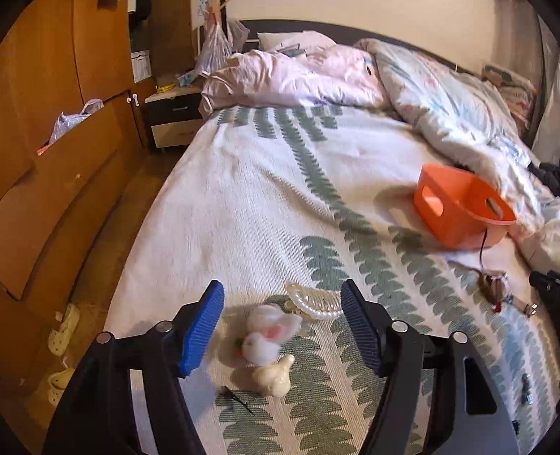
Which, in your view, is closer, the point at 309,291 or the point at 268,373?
the point at 268,373

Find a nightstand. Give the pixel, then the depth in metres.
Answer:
(174, 114), 1.125 metres

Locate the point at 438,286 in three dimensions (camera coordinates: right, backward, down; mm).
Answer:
(198, -221, 74)

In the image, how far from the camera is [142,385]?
0.474 ft

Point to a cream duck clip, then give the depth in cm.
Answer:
(275, 378), 14.8 cm

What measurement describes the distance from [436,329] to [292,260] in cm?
19.3

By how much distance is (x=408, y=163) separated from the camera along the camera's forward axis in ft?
1.444

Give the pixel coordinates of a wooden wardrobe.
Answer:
(53,117)

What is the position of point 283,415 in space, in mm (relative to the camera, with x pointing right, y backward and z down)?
(3, -142, 162)

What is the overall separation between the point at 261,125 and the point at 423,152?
17.88 inches

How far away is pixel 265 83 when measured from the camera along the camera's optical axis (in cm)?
62.3

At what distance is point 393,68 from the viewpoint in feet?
2.274

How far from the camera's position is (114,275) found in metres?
0.689

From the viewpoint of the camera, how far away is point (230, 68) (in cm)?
63.7

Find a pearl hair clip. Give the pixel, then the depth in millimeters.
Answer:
(315, 302), 180 millimeters

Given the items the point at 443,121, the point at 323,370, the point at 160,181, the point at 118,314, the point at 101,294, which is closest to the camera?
the point at 323,370

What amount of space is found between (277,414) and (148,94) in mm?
1711

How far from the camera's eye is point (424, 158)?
1.565 ft

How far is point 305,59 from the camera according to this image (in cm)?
74.2

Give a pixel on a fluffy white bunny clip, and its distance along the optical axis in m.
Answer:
(268, 334), 0.160 m

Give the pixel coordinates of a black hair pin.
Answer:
(237,399)

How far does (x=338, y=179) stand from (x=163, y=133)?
51.34 inches

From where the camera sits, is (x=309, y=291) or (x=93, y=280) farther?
(x=93, y=280)
